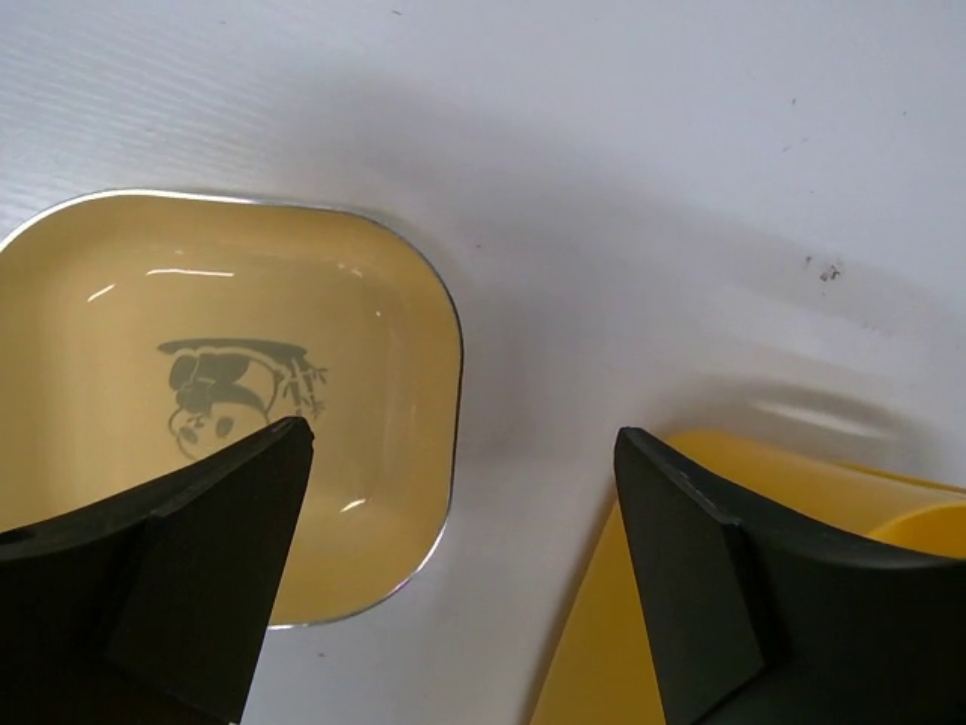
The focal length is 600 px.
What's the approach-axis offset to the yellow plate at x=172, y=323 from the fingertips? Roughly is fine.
0.06 meters

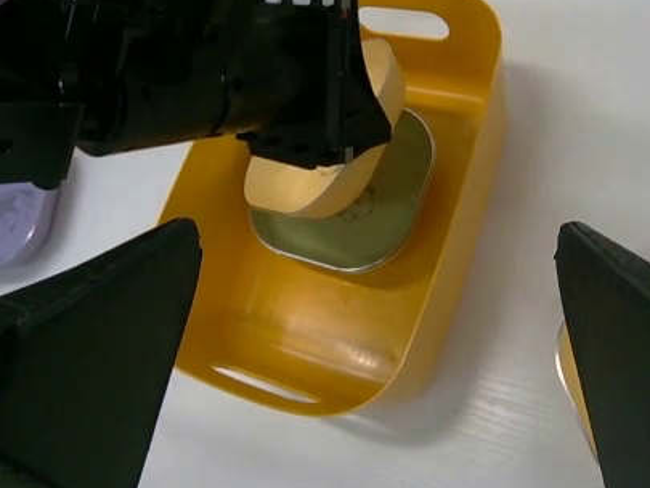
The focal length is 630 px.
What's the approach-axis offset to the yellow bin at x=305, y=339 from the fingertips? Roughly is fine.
0.13 meters

